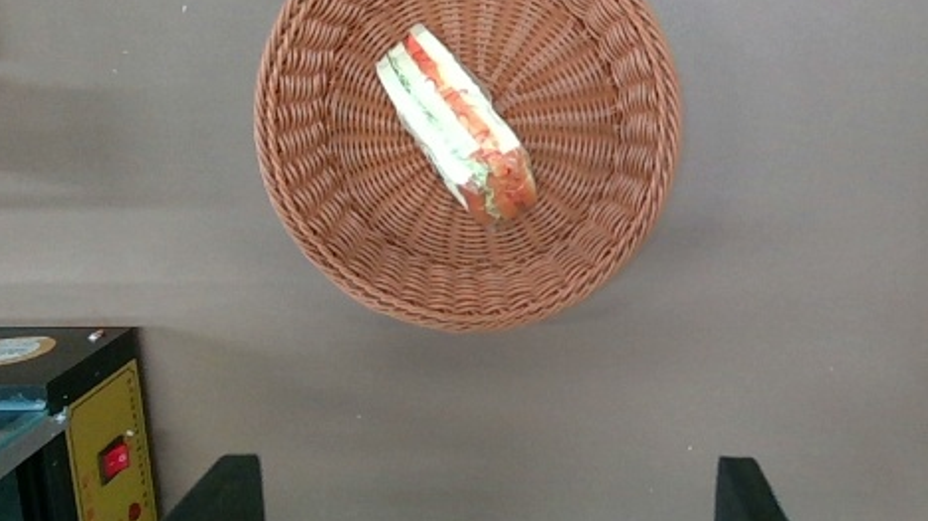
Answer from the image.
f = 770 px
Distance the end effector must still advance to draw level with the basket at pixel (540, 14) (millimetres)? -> The basket: 420 millimeters.
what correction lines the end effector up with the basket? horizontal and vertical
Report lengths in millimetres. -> The move is 6 millimeters right and 135 millimeters up.
